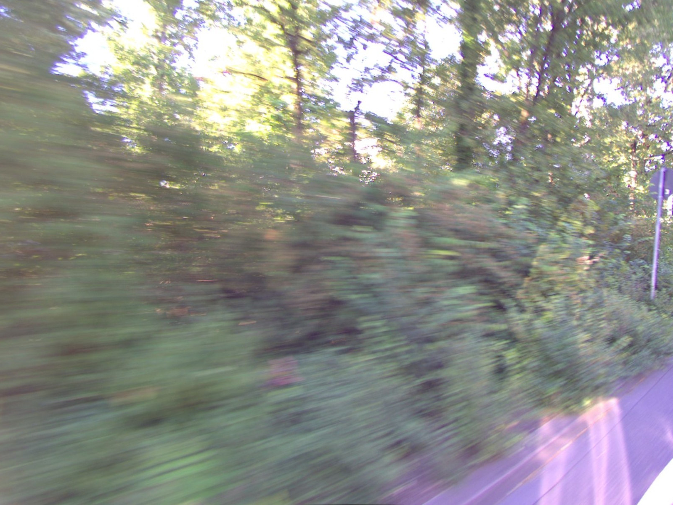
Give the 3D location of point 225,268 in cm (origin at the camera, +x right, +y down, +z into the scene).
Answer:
(-92, 13, 351)

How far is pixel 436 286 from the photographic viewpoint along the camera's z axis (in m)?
3.98

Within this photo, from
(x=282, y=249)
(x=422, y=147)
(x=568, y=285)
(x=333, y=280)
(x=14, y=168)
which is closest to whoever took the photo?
(x=14, y=168)

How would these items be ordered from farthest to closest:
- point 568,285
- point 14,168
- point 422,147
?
point 568,285, point 422,147, point 14,168

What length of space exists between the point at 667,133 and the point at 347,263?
15.5 metres

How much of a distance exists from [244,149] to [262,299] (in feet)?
4.34

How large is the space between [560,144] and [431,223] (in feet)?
28.4

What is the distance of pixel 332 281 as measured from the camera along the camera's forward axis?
3328mm

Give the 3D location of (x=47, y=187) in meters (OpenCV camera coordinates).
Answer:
(-1.56, -0.34, 2.33)

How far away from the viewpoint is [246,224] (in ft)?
13.2

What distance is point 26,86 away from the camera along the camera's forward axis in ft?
7.72

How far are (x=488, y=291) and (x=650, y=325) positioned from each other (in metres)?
3.12

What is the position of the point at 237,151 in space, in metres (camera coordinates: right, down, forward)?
(-0.79, -0.78, 3.38)

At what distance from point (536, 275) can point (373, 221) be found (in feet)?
8.32

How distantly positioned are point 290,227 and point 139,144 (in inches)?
51.2

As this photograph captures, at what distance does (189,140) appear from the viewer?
149 inches

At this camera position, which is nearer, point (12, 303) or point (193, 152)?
point (12, 303)

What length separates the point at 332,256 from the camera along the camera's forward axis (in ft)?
11.3

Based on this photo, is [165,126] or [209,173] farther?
[209,173]

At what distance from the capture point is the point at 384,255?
309cm

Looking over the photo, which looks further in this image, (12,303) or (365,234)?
(365,234)

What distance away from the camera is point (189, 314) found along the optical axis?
5543 mm

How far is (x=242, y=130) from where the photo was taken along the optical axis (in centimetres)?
341
